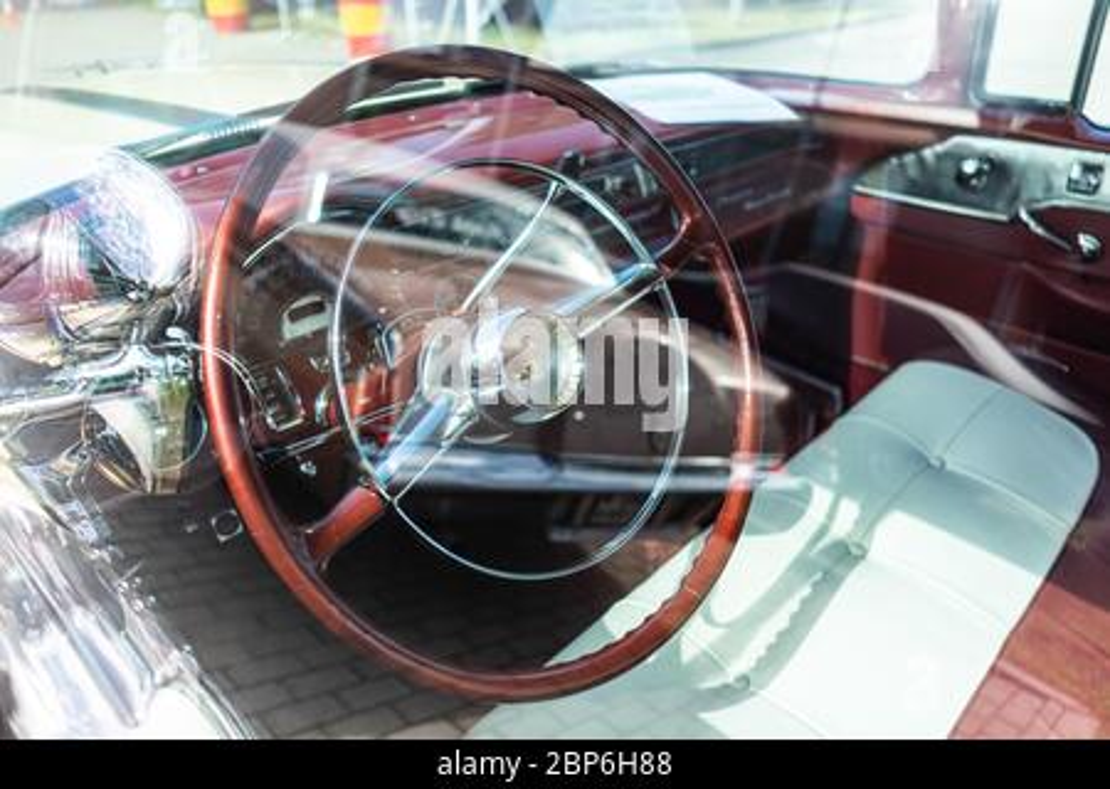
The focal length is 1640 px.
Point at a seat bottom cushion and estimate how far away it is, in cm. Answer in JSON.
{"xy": [857, 575], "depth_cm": 152.3}
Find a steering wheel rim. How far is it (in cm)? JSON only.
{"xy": [363, 501], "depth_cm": 128.6}
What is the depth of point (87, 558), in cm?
127.5
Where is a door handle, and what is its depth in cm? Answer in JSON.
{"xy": [1061, 242], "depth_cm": 205.4}
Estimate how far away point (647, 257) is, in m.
1.447
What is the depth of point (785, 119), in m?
2.266
